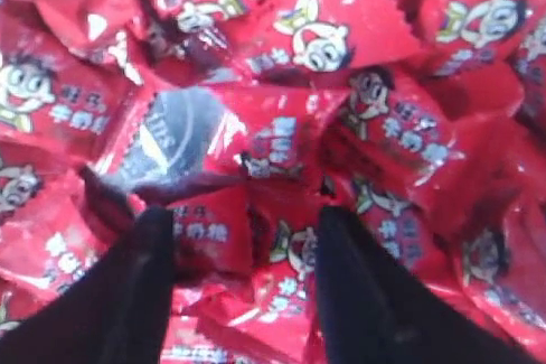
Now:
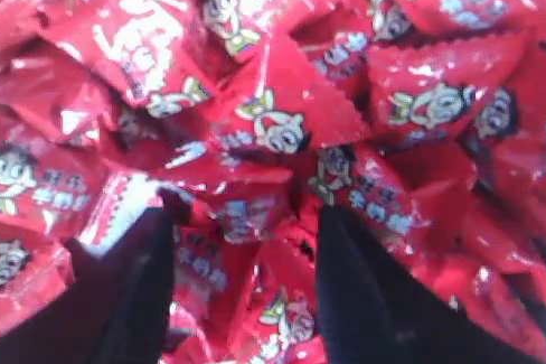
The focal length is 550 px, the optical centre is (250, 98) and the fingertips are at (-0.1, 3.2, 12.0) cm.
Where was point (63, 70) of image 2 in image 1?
out of view
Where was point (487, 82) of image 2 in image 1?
out of view
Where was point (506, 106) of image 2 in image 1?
out of view
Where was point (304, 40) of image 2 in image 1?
out of view
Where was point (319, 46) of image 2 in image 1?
out of view
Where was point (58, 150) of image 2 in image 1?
[78, 66]
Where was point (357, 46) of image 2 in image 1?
out of view
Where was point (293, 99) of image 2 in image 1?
[340, 8]
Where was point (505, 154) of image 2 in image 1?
out of view
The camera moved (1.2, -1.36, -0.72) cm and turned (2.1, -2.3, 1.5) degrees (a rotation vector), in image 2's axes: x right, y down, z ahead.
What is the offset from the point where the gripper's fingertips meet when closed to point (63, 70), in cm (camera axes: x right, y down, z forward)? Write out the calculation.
Match in image 1: out of view, so can't triangulate
Depth ≈ 11.4 cm
Right of the camera = (x − centre x) × depth ÷ focal length = (63 − 250) × 11.4 ÷ 550 = -3.9 cm
Down from the camera = (y − centre y) × depth ÷ focal length = (70 − 98) × 11.4 ÷ 550 = -0.6 cm
From the fingertips = (right, down, depth) − fingertips = (-3.9, -0.6, 11.4) − (-0.1, 3.2, 12.0) = (-3.8, -3.8, -0.6) cm
Between the fingers? no
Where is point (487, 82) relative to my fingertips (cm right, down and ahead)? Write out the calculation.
Match in image 1: out of view, so can't triangulate
Depth ≈ 10.8 cm
Right of the camera = (x − centre x) × depth ÷ focal length = (487 − 250) × 10.8 ÷ 550 = 4.7 cm
Down from the camera = (y − centre y) × depth ÷ focal length = (82 − 98) × 10.8 ÷ 550 = -0.3 cm
From the fingertips = (right, down, depth) − fingertips = (4.7, -0.3, 10.8) − (-0.1, 3.2, 12.0) = (4.8, -3.5, -1.2) cm
Between the fingers? no
